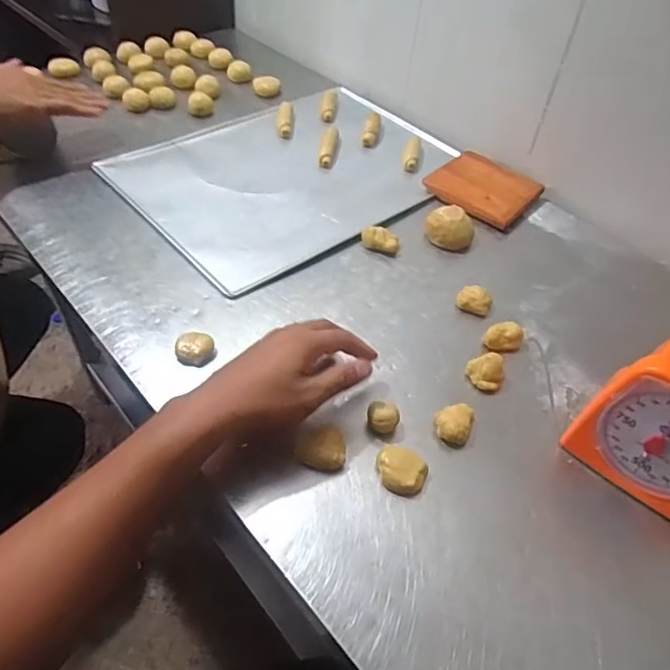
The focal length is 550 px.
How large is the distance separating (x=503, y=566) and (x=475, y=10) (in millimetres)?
727

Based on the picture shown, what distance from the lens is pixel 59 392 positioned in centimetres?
148.6

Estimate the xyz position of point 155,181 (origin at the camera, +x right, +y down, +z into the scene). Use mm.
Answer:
(-239, -205, 737)

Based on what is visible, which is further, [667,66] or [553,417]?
[667,66]

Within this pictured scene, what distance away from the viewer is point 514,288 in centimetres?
63.8

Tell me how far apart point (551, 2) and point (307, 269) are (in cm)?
45.9

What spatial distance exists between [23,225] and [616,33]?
2.482 ft

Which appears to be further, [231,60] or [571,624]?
[231,60]

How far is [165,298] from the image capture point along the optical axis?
58.6cm

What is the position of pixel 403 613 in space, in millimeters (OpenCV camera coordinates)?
(48, 196, 384)

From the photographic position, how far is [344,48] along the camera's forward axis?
974 mm

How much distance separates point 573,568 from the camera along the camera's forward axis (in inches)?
16.42

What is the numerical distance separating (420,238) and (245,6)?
773 millimetres

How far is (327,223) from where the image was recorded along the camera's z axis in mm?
699

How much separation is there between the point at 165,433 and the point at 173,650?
0.87 m

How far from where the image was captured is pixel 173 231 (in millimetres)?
658

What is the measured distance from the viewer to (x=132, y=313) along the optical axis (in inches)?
22.36

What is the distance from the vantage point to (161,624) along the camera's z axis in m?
1.08

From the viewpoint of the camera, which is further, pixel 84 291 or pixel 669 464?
pixel 84 291

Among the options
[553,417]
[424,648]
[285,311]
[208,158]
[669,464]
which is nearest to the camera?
[424,648]

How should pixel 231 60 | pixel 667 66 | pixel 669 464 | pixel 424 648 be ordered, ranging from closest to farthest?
pixel 424 648 → pixel 669 464 → pixel 667 66 → pixel 231 60

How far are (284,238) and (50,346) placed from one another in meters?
1.13

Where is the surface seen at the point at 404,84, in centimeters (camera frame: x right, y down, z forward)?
(11.5, -41.4, 90.8)
